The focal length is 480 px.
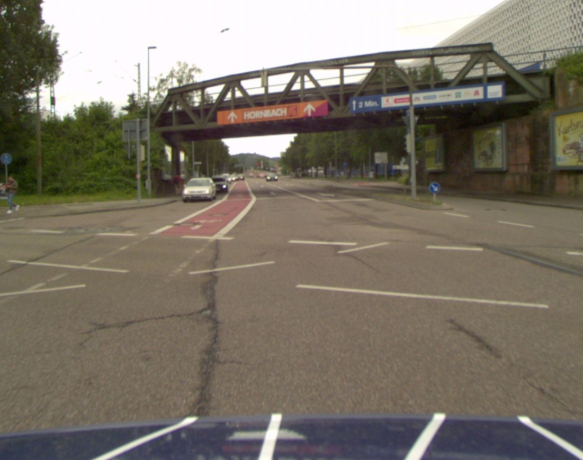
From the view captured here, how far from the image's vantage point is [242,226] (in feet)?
50.3

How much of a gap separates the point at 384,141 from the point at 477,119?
28605 millimetres

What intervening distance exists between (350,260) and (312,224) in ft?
22.3

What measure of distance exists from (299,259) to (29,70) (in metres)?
31.4

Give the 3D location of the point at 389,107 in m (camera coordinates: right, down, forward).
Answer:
(5.93, -7.51, 28.94)

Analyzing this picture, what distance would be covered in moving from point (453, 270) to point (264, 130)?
32.3 metres

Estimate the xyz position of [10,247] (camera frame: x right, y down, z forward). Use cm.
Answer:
(-704, 41, 1196)

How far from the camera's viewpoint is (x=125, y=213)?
21.8 metres

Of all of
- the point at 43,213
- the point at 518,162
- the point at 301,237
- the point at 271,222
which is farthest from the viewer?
the point at 518,162

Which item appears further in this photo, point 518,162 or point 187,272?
point 518,162

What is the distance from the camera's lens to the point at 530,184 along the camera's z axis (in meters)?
26.2

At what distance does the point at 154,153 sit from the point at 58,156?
6445 mm

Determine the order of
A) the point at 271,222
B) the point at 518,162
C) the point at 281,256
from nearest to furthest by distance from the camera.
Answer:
the point at 281,256
the point at 271,222
the point at 518,162

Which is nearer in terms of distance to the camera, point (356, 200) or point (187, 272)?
point (187, 272)

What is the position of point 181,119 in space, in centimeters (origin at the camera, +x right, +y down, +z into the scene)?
(-908, -908, 3844)

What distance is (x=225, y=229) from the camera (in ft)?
47.3

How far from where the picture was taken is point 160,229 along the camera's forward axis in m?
15.1

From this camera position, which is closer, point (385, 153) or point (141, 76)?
point (141, 76)

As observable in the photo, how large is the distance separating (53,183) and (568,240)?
29676 mm

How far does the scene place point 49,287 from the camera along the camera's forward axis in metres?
7.49

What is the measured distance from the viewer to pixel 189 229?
14.9 meters

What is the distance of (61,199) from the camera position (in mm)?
27723

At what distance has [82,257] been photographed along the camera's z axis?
10.1 meters
